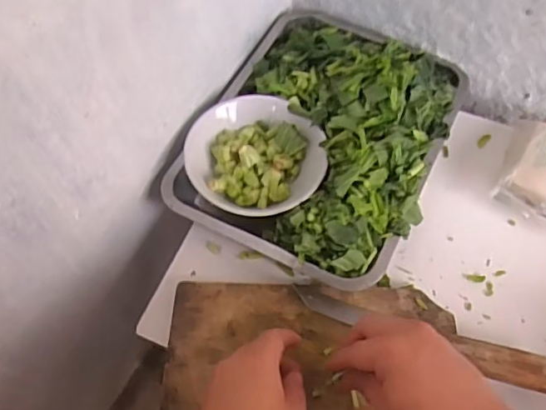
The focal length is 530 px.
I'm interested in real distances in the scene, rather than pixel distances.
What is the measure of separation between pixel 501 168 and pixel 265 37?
0.33 metres

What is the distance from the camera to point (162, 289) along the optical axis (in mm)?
562

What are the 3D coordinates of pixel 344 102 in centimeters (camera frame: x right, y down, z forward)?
(7.8, -11.2, 58.5)

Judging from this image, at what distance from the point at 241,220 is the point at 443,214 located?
227mm

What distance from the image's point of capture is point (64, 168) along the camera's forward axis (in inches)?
17.21

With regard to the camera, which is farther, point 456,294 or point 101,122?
point 456,294

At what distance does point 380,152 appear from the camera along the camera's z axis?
552 mm

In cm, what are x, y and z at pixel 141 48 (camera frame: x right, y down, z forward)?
(-11.2, -13.4, 45.1)

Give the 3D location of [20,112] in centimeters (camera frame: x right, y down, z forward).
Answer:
(-17.5, -6.4, 36.3)

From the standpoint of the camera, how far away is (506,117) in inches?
27.27

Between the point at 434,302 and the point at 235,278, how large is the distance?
0.21 m

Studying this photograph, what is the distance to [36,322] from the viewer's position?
511mm

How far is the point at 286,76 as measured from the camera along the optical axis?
0.62 meters

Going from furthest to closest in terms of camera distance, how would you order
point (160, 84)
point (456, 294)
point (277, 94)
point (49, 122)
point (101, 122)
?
point (277, 94) → point (456, 294) → point (160, 84) → point (101, 122) → point (49, 122)

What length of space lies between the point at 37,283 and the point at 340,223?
0.958 feet

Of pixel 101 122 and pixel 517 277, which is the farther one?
pixel 517 277

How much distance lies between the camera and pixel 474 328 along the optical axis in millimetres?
544

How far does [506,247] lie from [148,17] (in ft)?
1.43

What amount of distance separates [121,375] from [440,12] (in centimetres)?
67.2

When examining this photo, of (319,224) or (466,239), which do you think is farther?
(466,239)

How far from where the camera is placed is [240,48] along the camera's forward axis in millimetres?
634

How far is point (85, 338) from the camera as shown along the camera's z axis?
2.069 ft

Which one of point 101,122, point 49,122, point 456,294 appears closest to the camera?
point 49,122
